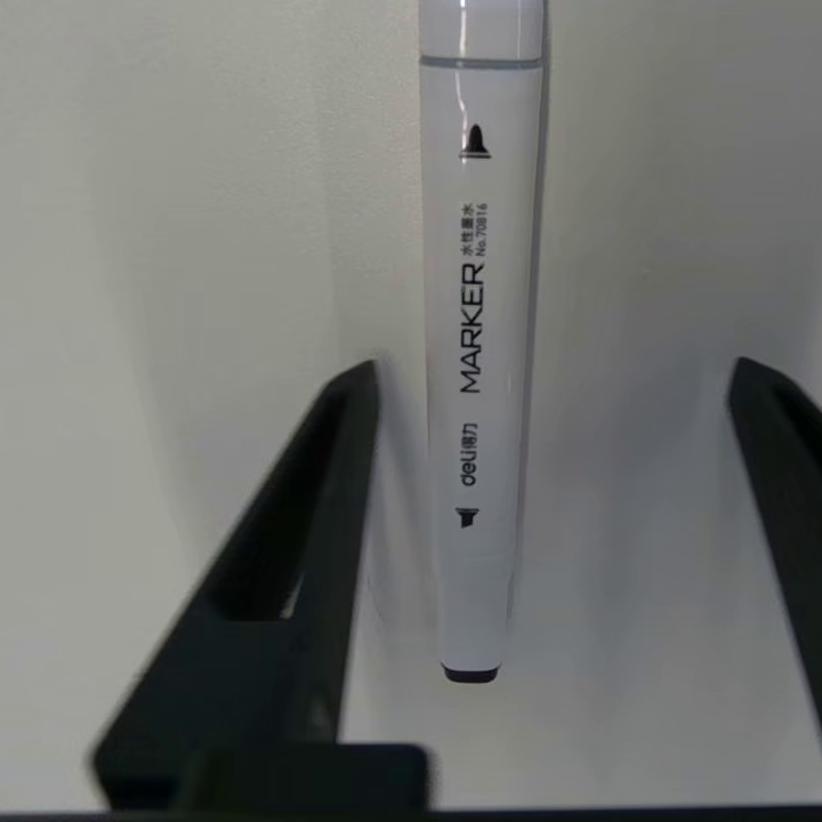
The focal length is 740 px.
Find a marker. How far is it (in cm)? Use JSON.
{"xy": [478, 32], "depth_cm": 8.9}
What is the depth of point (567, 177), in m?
0.113
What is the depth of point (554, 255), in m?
0.119
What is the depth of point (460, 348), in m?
0.110
